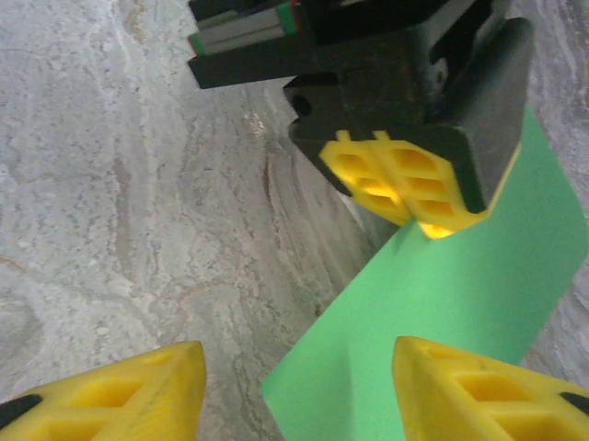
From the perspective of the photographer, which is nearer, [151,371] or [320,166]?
[151,371]

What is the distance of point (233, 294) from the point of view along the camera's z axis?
0.439 feet

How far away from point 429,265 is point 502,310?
0.162 ft

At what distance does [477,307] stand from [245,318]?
0.305ft

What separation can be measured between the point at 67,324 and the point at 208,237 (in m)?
0.05

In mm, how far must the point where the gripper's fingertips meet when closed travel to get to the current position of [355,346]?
31

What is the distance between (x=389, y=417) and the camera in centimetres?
12.0

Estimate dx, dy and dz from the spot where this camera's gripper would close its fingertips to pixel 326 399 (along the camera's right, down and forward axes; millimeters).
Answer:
(9, 21, 21)

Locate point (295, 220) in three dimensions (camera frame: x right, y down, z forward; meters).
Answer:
(0.000, 0.000, 0.152)

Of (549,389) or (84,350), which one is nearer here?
(549,389)

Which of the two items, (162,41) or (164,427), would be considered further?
(162,41)

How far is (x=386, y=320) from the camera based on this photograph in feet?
0.40

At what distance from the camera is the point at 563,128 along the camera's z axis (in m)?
0.24

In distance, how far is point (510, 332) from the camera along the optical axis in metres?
0.15

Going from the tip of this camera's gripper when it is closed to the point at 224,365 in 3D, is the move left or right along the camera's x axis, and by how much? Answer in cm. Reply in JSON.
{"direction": "left", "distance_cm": 2.6}

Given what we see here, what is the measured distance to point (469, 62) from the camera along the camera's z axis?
85 mm

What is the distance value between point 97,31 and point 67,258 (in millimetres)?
99

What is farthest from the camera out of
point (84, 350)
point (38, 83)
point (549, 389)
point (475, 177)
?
point (38, 83)

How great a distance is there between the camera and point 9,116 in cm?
12.9

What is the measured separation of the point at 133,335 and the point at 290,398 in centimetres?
5.5

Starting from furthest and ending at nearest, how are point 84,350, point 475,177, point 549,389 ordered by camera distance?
point 84,350 > point 475,177 > point 549,389

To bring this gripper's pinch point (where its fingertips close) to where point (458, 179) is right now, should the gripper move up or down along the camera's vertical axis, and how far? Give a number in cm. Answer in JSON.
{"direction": "up", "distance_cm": 4.6}

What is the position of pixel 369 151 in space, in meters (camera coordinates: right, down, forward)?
(0.020, -0.019, 0.096)

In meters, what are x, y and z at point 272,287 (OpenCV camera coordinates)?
(-0.009, 0.026, 0.140)

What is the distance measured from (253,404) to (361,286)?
0.06m

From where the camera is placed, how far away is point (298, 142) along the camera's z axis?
0.352ft

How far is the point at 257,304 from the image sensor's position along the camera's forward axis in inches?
5.33
